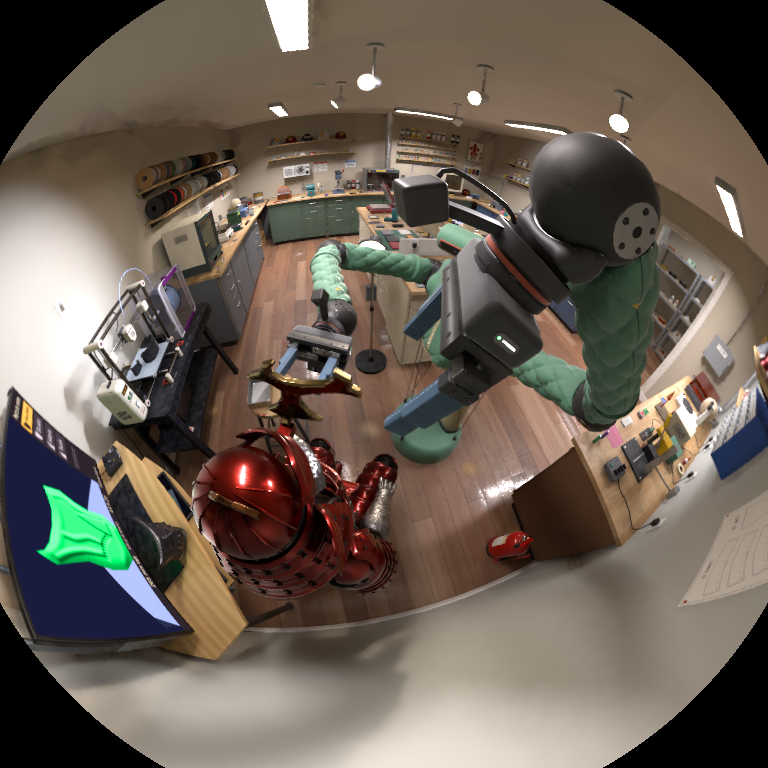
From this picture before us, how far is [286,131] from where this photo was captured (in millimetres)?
2971

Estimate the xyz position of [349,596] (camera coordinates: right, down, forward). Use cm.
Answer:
(-21.5, 132.2, 128.0)

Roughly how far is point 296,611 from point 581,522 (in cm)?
173.7

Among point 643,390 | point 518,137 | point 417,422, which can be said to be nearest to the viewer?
point 417,422

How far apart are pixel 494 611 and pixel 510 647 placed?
45.7 cm

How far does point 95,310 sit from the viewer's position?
3.006 ft

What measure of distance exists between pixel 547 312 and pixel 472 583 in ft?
11.78

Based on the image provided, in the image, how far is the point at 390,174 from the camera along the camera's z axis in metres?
4.02

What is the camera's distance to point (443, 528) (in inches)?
62.62

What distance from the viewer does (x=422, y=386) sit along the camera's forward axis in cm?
234.7

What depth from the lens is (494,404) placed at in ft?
7.40

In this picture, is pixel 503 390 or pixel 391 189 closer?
pixel 503 390

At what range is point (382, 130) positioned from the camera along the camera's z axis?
3341 millimetres

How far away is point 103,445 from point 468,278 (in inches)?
77.32

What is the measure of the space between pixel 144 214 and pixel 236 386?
1.88 m

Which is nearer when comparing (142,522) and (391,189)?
(142,522)

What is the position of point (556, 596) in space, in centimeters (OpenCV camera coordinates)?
(66.0, 81.3, 63.3)

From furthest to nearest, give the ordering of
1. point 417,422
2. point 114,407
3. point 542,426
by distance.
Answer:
point 542,426 → point 114,407 → point 417,422

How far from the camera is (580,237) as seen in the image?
0.10 metres

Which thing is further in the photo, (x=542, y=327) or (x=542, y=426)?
(x=542, y=327)

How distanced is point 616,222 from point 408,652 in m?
1.16

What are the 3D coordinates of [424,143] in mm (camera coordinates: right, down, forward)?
(789, -4684, 3653)

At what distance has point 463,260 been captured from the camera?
18.4 centimetres
